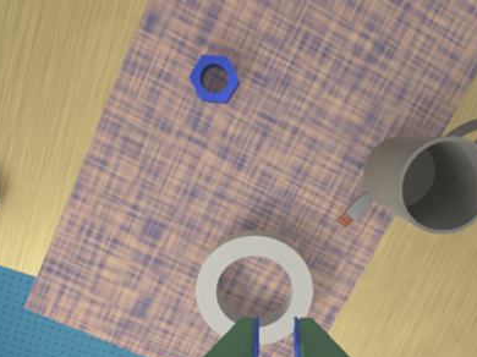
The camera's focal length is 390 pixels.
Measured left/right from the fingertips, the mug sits 16 centimeters to the right.
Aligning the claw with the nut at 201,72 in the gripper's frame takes 7 centimeters to the left and 13 centimeters up.
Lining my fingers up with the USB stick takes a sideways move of 8 centimeters to the right.
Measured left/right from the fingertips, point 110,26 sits 15 centimeters to the left.
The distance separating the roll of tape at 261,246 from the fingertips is 21 centimeters.
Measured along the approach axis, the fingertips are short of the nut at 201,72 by 22 centimeters.
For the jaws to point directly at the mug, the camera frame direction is up.
